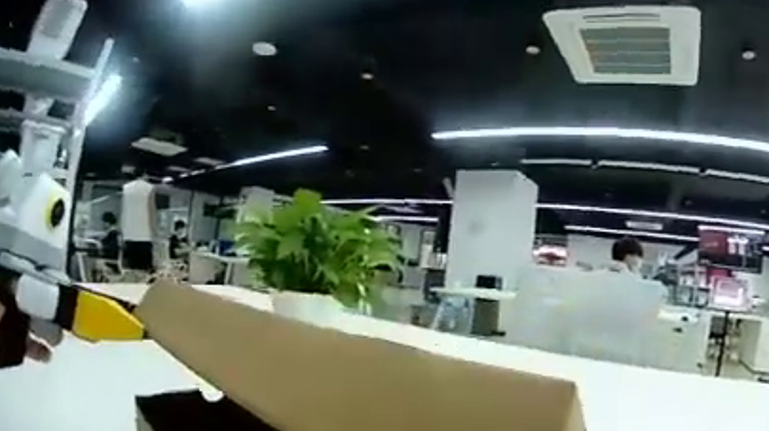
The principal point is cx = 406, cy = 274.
Prompt: how far is the plant from the camera along each axis (x right, y down, z forward)? give three numbers in m.
Response: (-0.248, -0.060, 0.723)

